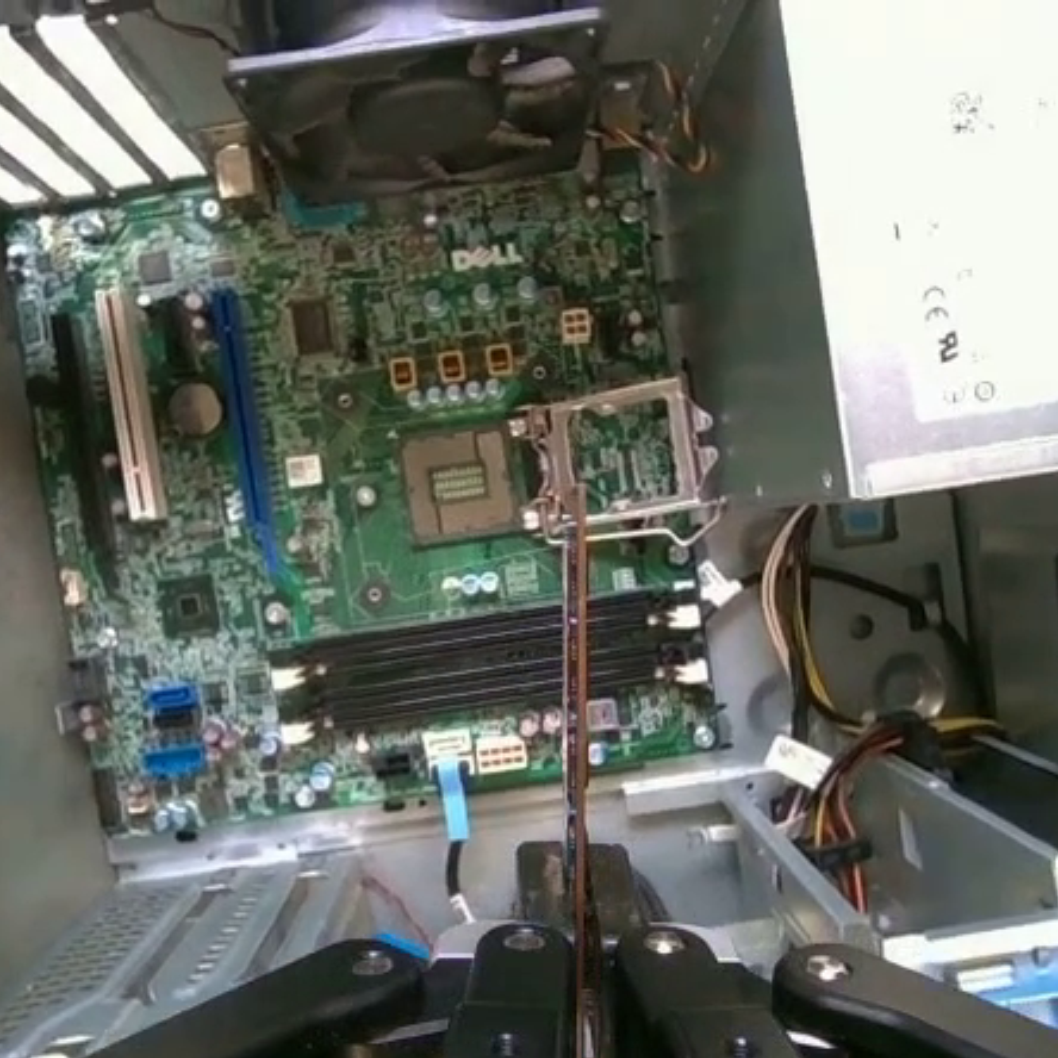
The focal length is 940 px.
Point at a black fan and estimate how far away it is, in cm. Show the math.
Position in the image: (418, 96)
Edge pixels: (241, 101), (592, 101)
Size in pixels = 592 − 241 = 351 px
Actual size ≈ 9.5 cm
Depth = focal length × actual size ÷ size in pixels = 940 × 9.5 ÷ 351 = 25.4 cm
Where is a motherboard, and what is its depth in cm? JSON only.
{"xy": [284, 394], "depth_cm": 36.0}
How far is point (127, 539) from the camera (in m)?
0.362
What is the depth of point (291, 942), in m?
0.298
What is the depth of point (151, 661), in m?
0.364
